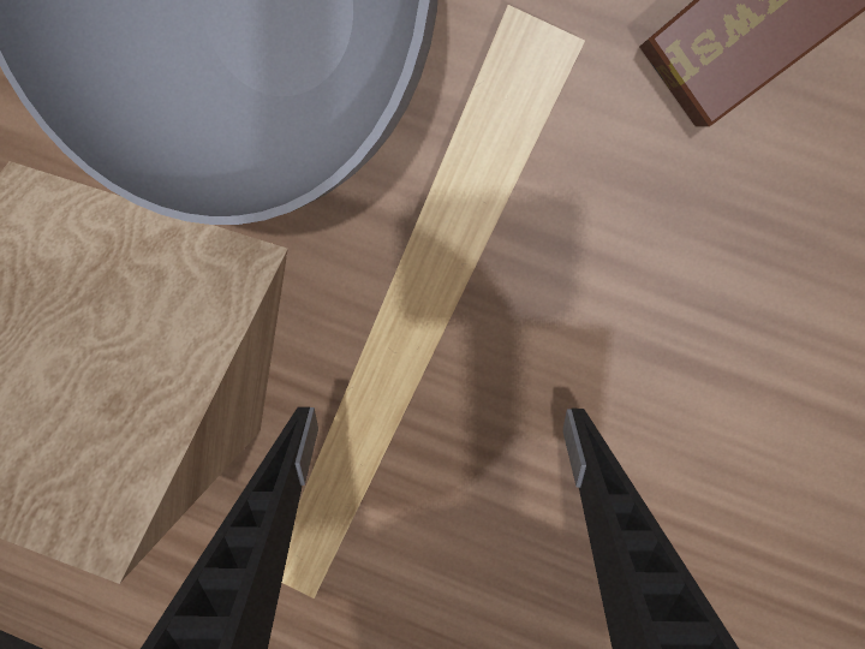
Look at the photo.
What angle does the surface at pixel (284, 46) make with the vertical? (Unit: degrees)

90°

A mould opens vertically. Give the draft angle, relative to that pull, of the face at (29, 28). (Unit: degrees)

7°

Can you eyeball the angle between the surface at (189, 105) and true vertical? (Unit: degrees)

50°

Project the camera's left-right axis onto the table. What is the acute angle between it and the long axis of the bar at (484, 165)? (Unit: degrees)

66°

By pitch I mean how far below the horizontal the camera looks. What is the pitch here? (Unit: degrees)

67°

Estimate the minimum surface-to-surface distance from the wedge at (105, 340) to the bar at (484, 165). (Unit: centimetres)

2.3 centimetres

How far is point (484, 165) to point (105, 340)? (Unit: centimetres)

11.3 centimetres

